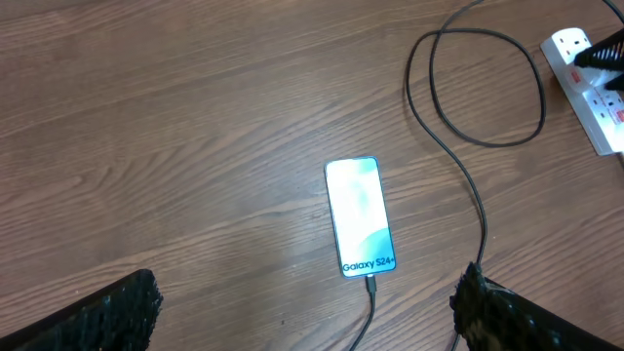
### Any phone in view? Reply YES or NO.
YES

### If I'm looking through this camera, how far away is the spot at (x=535, y=226) in cm? Tell me briefly.
Approximately 46.1 cm.

